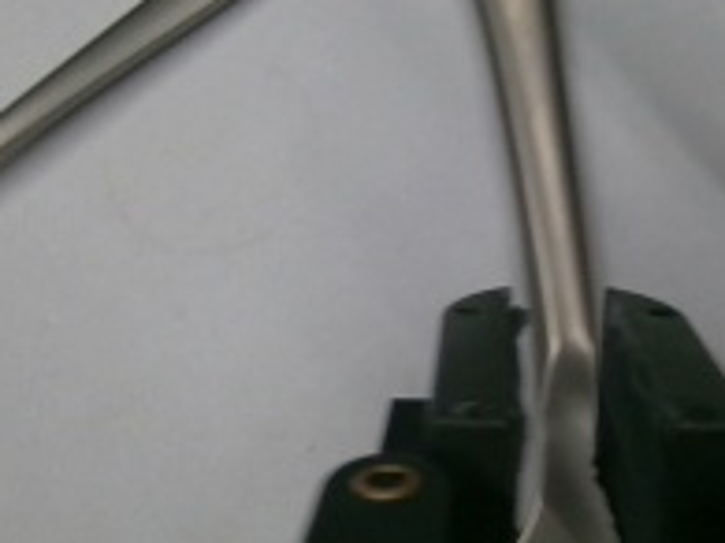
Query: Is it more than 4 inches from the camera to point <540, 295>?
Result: yes
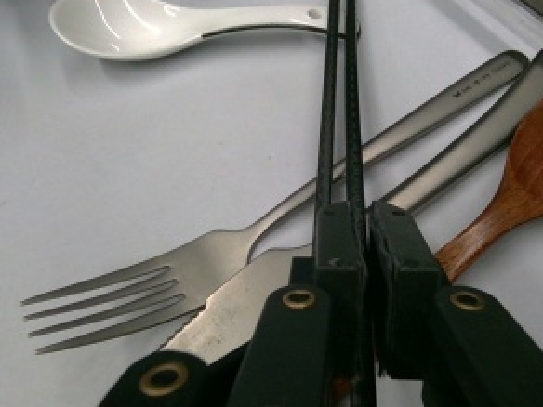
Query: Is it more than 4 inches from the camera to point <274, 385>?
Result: no
